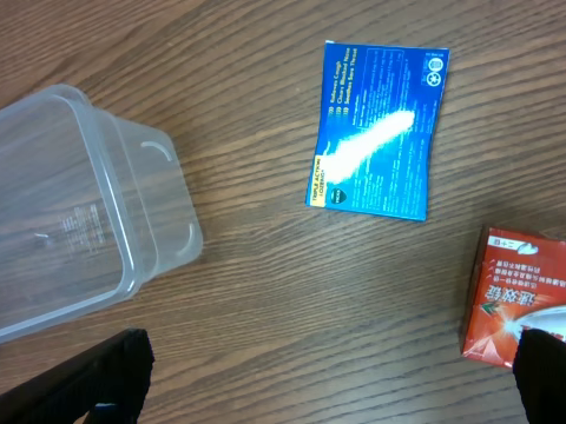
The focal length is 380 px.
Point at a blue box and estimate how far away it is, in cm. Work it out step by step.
Pixel: (382, 90)
Endpoints: (366, 212), (388, 46)
Apparent size = sqrt((388 - 366)**2 + (212 - 46)**2) = 167 px
Real size ~ 10.9 cm
Depth = focal length * real size / apparent size = 380 * 10.9 / 167 = 24.8 cm
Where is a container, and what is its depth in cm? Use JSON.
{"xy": [76, 222], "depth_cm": 34.0}
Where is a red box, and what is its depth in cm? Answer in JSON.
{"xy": [539, 275], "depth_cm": 23.2}
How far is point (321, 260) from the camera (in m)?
0.294
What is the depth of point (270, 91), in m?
0.296
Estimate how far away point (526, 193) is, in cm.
26.1
